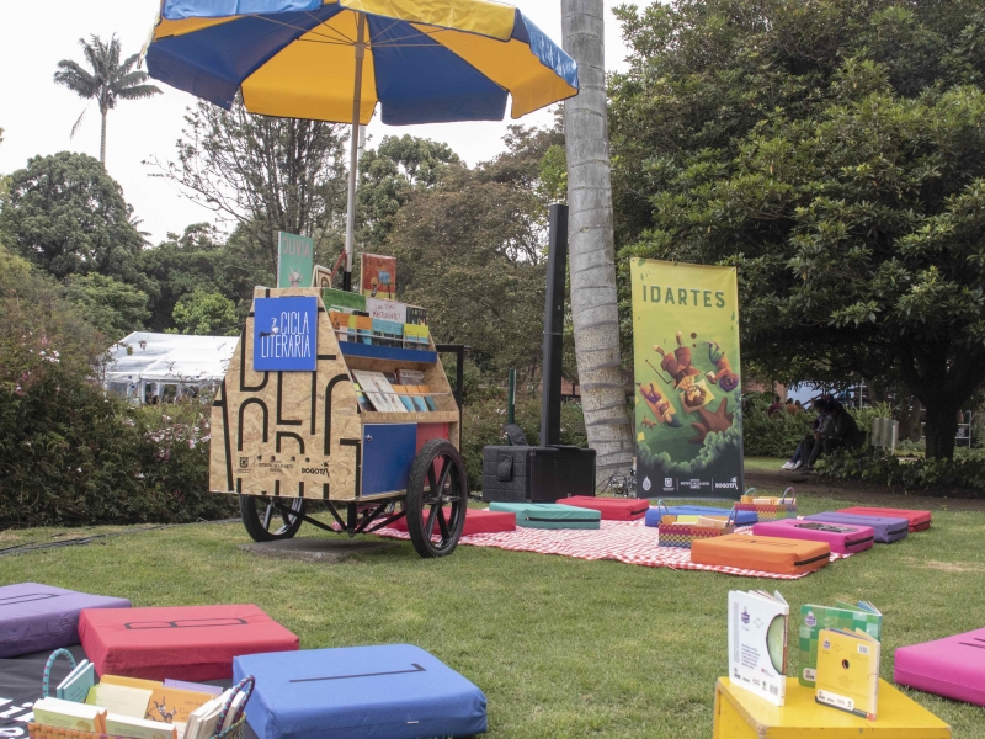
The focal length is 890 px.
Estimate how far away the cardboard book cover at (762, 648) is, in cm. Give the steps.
Edges: (775, 591), (775, 704)
Actual size ≈ 33.7 cm
Size in pixels = 704 - 591 = 113 px
Depth = focal length × actual size / size in pixels = 890 × 33.7 / 113 = 265.4 cm
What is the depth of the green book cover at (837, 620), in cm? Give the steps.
Edges: (813, 604), (813, 686)
Actual size ≈ 26.0 cm
Size in pixels = 686 - 604 = 82 px
Depth = focal length × actual size / size in pixels = 890 × 26.0 / 82 = 282.2 cm
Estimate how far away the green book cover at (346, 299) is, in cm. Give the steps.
Edges: (322, 298), (365, 300)
Actual size ≈ 28.7 cm
Size in pixels = √((365 - 322)² + (300 - 298)²) = 43 px
Depth = focal length × actual size / size in pixels = 890 × 28.7 / 43 = 594.0 cm
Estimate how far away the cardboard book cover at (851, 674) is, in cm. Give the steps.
Edges: (860, 629), (860, 716)
Actual size ≈ 25.5 cm
Size in pixels = 716 - 629 = 87 px
Depth = focal length × actual size / size in pixels = 890 × 25.5 / 87 = 260.9 cm
